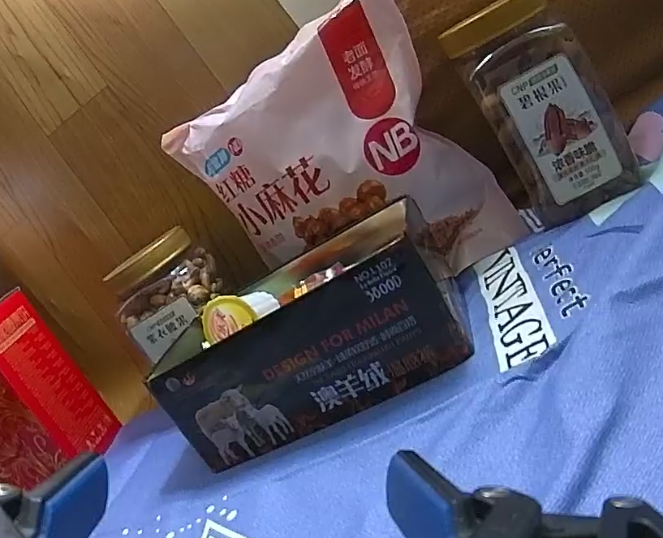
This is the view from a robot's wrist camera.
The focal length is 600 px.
- estimated depth of the point at (445,474): 0.261 m
- the box @ (310,382) distance from lens: 0.369 m
- estimated 3D distance, the point at (349,314) to the box @ (310,382): 0.053 m
- the point at (287,161) depth estimate: 0.471 m
- the point at (213,289) depth: 0.535 m
- greater camera distance (the point at (271,449), the point at (352,36)): the point at (352,36)
